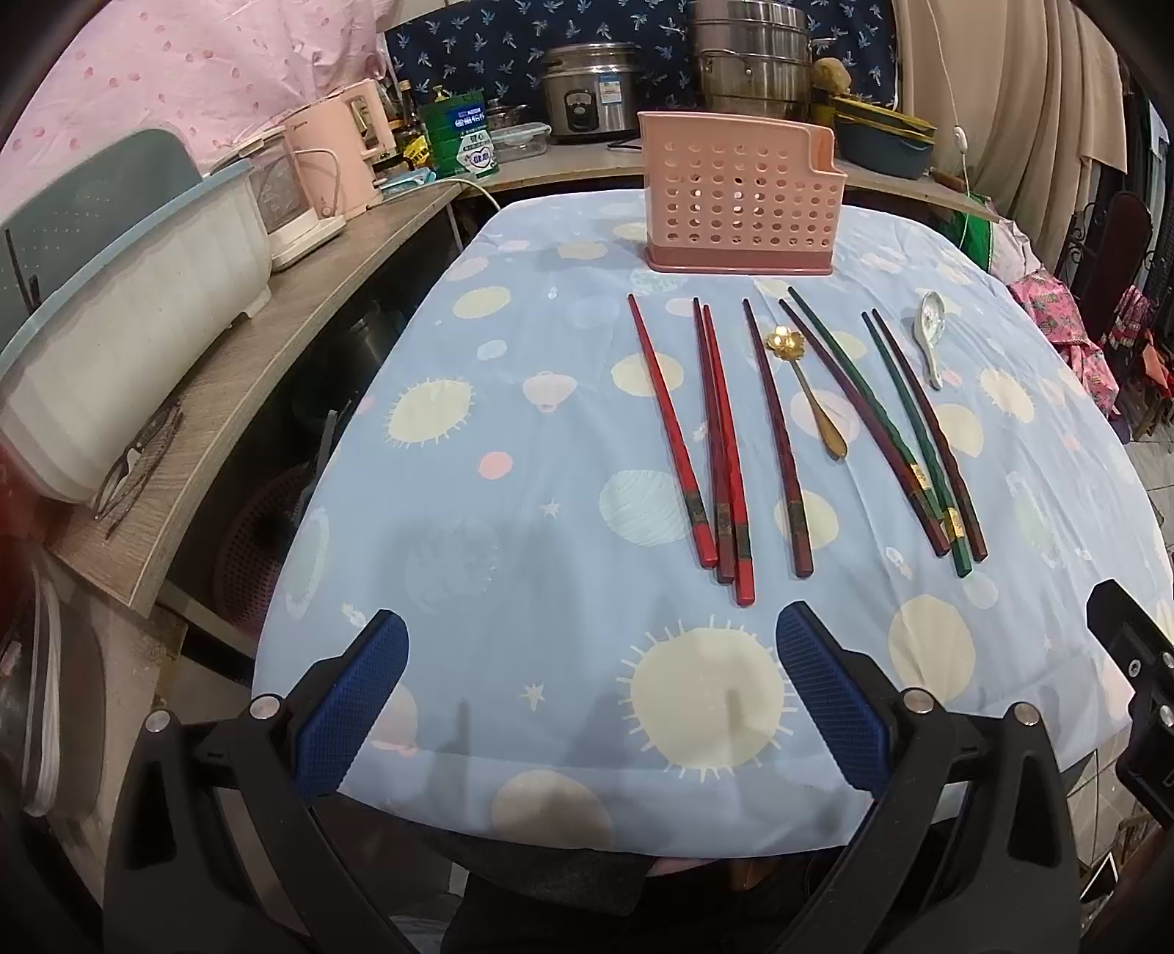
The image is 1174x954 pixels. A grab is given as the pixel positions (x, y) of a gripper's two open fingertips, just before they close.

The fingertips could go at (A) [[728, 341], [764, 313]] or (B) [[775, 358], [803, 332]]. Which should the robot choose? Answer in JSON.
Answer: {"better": "B", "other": "misses"}

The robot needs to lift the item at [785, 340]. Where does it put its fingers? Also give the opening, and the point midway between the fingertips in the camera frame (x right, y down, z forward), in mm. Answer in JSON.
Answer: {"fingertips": [[770, 360], [799, 328]], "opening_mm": 53, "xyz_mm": [140, -94, 288]}

